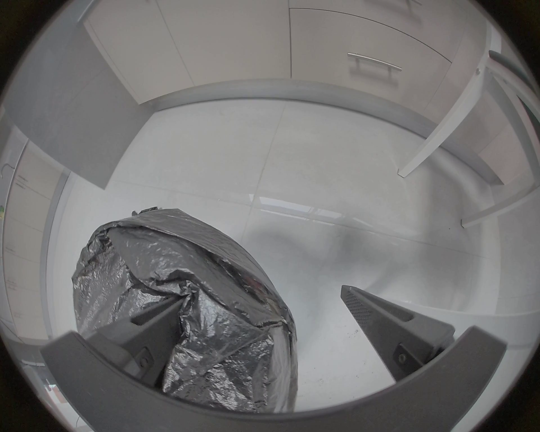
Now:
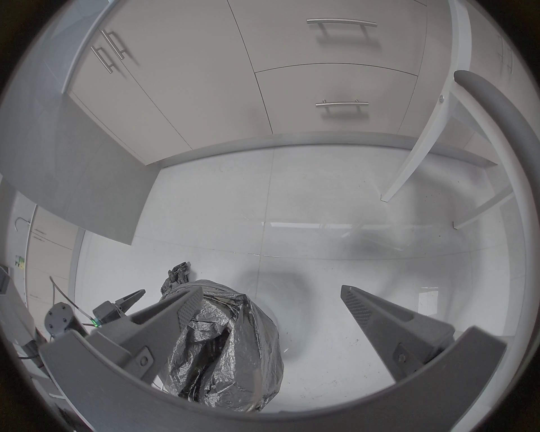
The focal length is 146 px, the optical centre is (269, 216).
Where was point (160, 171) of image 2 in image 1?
[152, 115]
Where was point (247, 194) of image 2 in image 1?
[248, 138]
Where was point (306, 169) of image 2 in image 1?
[320, 125]
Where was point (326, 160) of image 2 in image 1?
[344, 122]
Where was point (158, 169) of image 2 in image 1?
[151, 111]
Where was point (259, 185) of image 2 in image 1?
[264, 131]
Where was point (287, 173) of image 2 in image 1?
[299, 125]
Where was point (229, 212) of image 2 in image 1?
[222, 154]
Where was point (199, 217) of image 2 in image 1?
[184, 158]
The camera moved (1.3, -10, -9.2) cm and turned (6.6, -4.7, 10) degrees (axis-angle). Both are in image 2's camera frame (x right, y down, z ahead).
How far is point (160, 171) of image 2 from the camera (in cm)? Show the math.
In image 1: (152, 115)
Lens distortion: too large to triangulate
Depth ≈ 79.4 cm
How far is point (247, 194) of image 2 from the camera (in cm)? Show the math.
In image 1: (248, 138)
Lens distortion: too large to triangulate
Depth ≈ 54.8 cm
